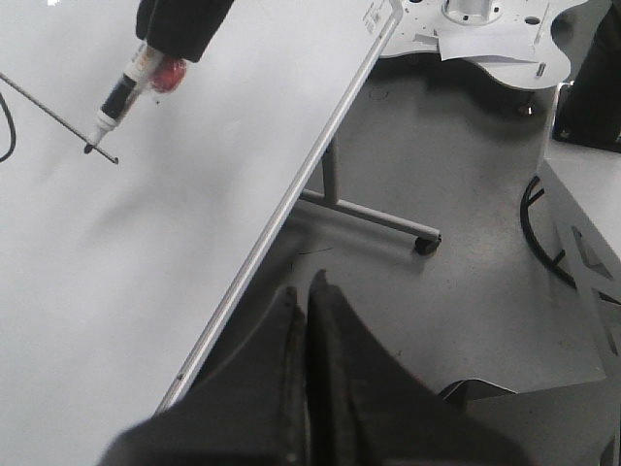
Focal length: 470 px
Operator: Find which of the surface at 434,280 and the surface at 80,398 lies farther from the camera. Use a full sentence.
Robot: Of the pair the surface at 434,280 and the surface at 80,398, the one farther out is the surface at 434,280.
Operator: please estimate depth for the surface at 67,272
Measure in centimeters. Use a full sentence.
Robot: Measured from the camera, the surface at 67,272 is 35.5 cm away.
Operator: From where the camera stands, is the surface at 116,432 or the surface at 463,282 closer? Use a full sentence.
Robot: The surface at 116,432 and the surface at 463,282 differ in depth, and the closer of them is the surface at 116,432.
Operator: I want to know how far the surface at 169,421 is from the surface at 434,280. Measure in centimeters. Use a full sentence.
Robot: In the real scene, the surface at 169,421 and the surface at 434,280 are separated by 134.4 cm, point to point.
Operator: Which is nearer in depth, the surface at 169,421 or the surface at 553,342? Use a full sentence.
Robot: Between the surface at 553,342 and the surface at 169,421, the nearer to the camera turns out to be the surface at 169,421.
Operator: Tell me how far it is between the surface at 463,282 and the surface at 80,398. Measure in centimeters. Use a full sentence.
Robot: The surface at 80,398 lies at a distance from the surface at 463,282 of about 115.6 cm.
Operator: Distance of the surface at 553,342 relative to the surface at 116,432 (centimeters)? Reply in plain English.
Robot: Straight-line distance, the surface at 116,432 to the surface at 553,342: 115.5 cm.
